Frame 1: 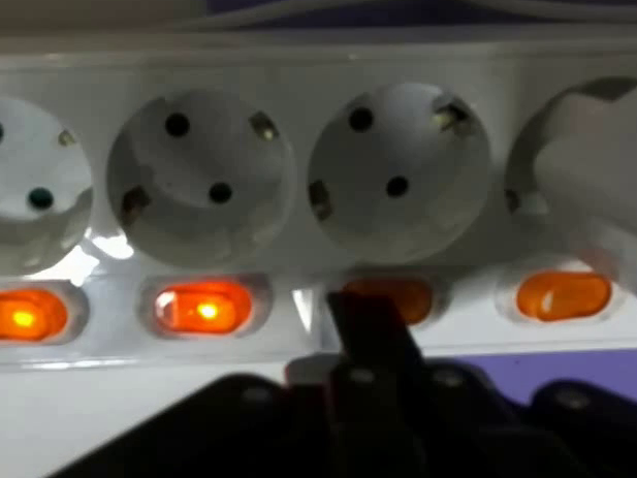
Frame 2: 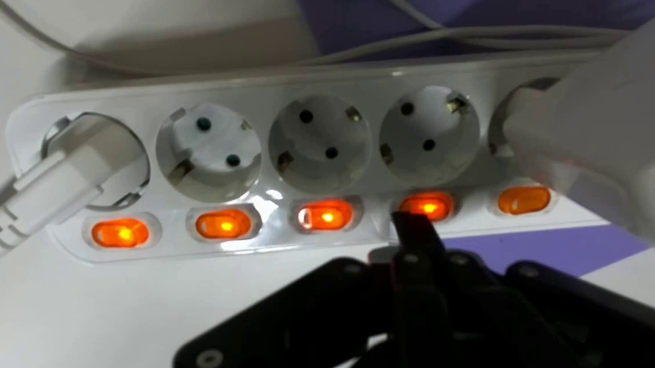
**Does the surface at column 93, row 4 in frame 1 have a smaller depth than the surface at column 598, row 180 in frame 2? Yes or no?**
No.

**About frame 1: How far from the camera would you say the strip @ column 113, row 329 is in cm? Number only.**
17.0

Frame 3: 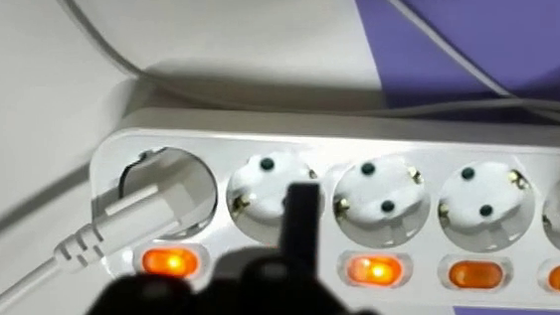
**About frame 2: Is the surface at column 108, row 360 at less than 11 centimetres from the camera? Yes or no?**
No.

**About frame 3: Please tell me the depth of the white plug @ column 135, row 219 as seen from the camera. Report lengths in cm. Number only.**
27.4

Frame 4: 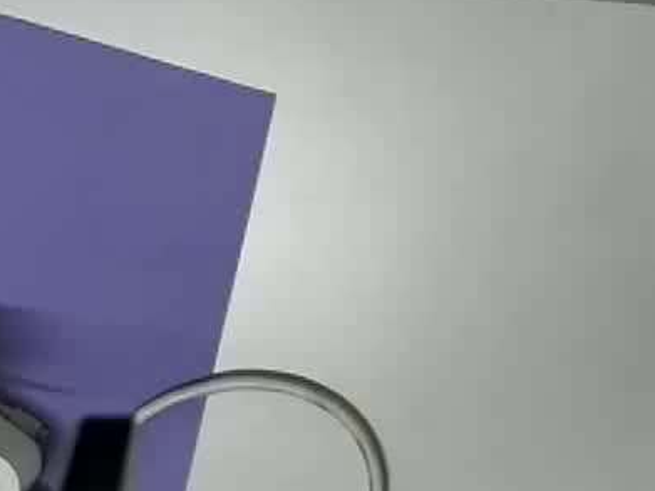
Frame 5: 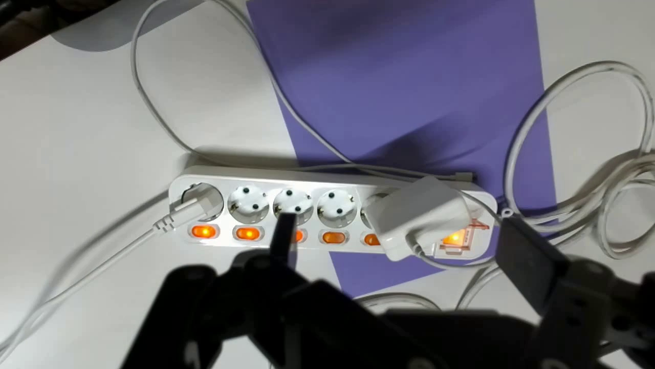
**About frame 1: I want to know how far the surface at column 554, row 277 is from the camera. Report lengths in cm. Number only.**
18.0

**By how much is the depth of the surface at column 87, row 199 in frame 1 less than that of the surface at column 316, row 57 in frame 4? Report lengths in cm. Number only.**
44.6

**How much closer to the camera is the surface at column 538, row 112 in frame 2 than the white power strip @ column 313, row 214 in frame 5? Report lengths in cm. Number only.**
22.0

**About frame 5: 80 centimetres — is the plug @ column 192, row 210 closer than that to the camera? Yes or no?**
Yes.

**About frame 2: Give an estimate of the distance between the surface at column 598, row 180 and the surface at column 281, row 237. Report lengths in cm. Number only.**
11.7

